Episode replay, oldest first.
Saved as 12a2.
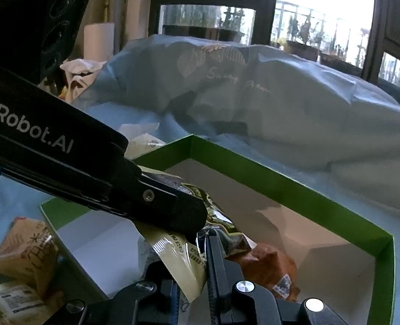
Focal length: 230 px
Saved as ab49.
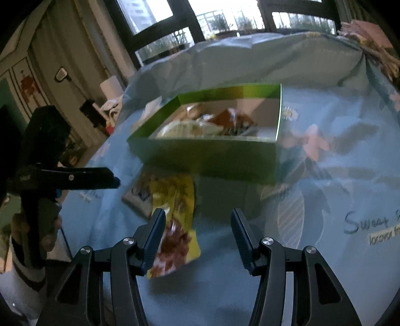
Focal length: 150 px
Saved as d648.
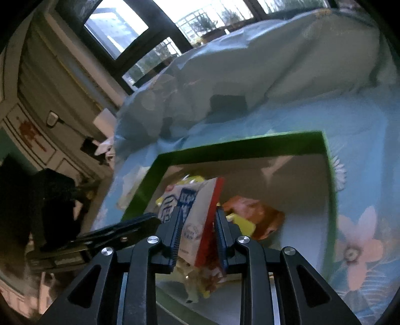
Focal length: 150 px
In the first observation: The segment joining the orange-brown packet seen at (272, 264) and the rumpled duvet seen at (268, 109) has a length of 36cm.
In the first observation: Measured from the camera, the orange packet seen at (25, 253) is 15cm away.
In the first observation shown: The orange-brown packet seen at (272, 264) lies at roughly 16cm from the camera.
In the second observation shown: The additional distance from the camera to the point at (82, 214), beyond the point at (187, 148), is 6cm.
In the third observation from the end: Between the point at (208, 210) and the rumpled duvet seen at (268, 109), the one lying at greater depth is the rumpled duvet seen at (268, 109).
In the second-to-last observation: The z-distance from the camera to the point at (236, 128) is 24cm.
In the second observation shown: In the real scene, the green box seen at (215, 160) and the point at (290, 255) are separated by 15cm, point to point.
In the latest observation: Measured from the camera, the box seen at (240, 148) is 19cm away.
